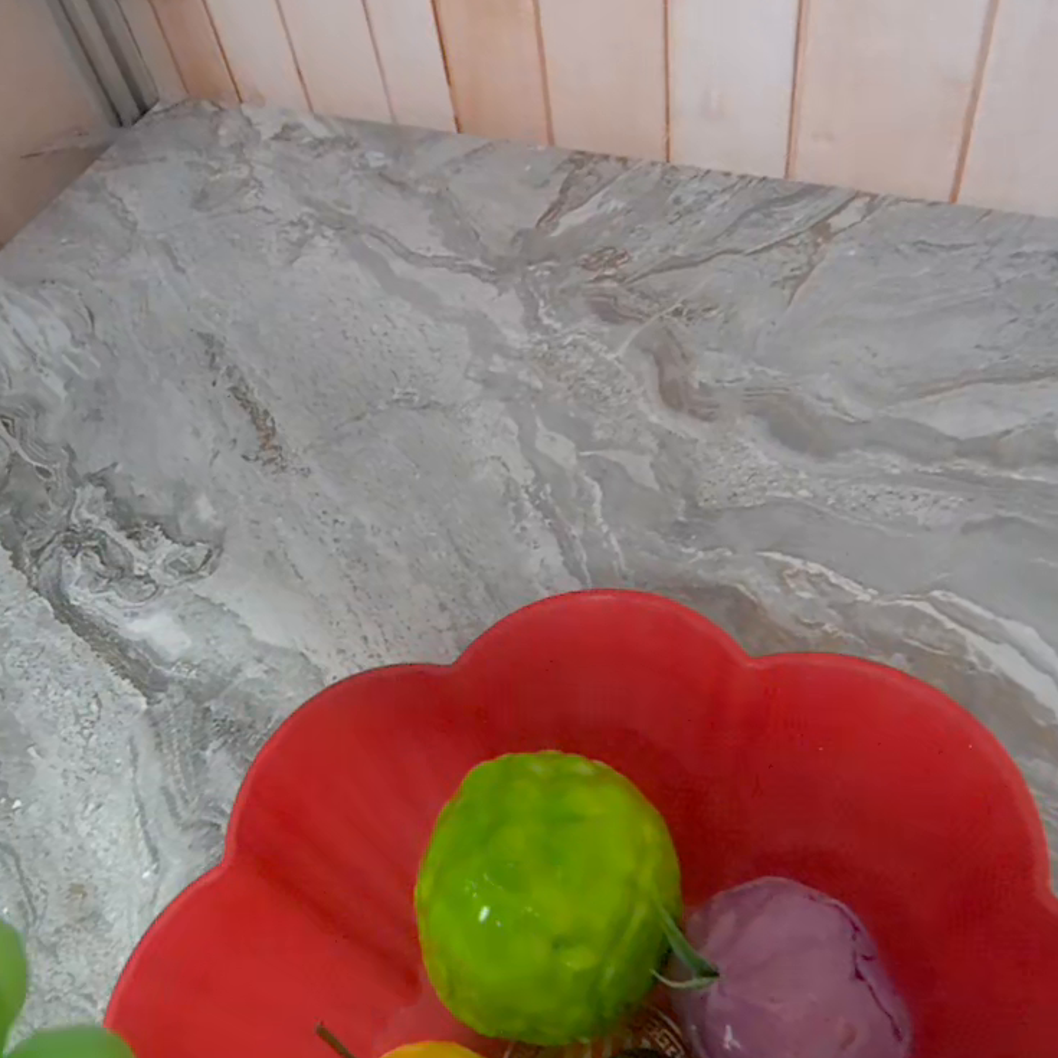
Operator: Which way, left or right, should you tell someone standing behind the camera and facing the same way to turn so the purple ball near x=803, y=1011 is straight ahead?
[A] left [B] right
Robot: [B]
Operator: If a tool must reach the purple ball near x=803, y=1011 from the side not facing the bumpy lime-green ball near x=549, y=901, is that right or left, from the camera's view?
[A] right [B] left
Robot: [A]
